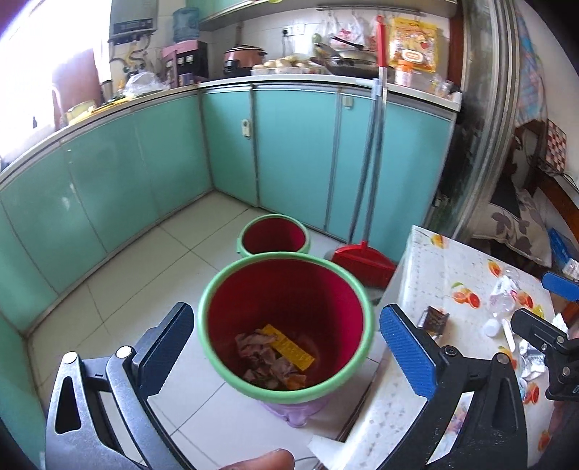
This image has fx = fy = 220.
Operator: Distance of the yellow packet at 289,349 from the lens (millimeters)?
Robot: 428 millimeters, roughly.
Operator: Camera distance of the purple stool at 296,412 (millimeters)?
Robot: That's 427 millimeters.
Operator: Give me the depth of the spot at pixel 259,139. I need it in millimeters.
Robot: That's 1009 millimeters.
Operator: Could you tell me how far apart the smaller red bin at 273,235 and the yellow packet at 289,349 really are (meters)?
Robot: ~0.527 meters
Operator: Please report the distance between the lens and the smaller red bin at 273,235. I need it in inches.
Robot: Its depth is about 35.1 inches.
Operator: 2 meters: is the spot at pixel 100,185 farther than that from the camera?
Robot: No.
